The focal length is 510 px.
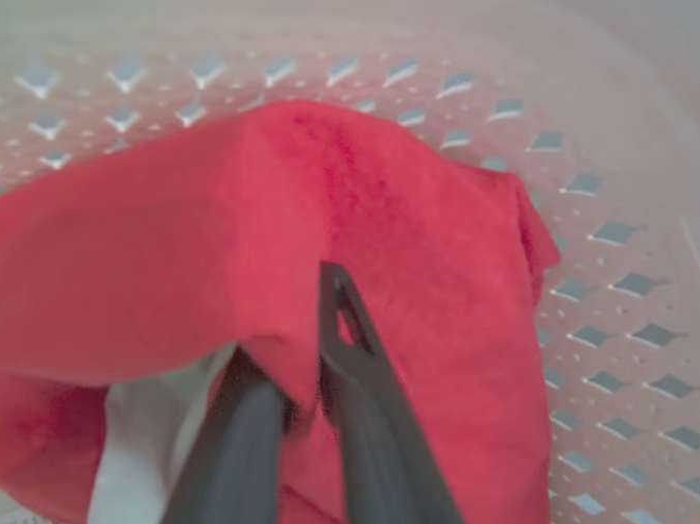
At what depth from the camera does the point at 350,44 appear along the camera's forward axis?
0.087 metres

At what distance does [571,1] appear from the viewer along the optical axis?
80 millimetres

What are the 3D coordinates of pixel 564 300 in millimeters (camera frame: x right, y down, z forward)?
(52, 9, 127)

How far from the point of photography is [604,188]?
10.6cm

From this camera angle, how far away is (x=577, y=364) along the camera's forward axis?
0.429 feet

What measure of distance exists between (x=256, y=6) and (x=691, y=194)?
0.273ft

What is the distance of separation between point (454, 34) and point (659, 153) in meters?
0.044

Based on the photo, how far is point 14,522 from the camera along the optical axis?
149 millimetres

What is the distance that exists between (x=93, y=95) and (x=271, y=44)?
33mm

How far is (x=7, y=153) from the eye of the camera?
9.4 cm

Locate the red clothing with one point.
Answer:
(177,249)

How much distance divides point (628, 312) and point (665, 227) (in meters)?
0.022

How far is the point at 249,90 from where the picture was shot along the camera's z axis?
9.5 centimetres

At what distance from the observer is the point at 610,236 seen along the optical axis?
0.364ft

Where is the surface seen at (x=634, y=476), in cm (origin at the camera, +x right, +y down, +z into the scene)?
(6.9, 5.2, 12.7)
